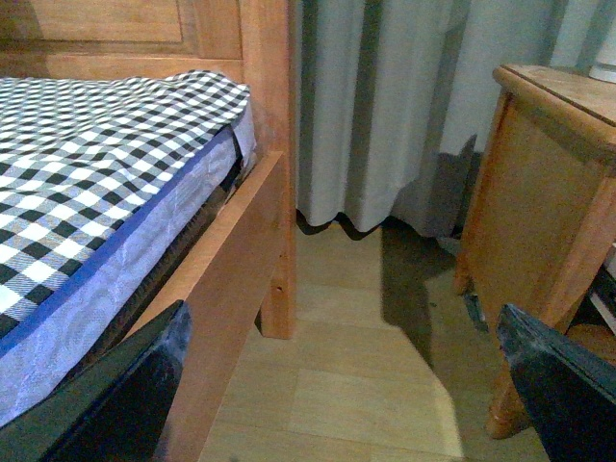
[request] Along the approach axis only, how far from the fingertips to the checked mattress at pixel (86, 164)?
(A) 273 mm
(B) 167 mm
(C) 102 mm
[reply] B
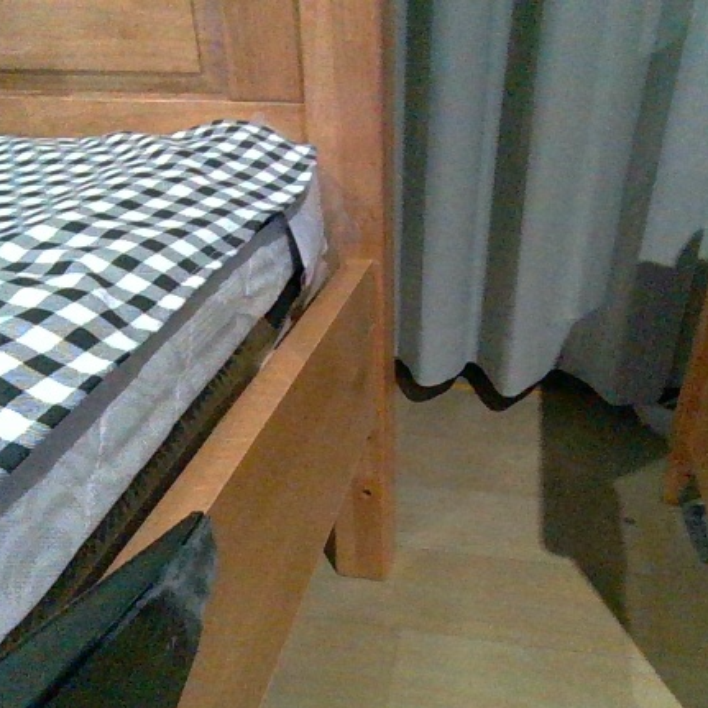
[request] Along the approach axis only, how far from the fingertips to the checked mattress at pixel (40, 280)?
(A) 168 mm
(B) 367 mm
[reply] A
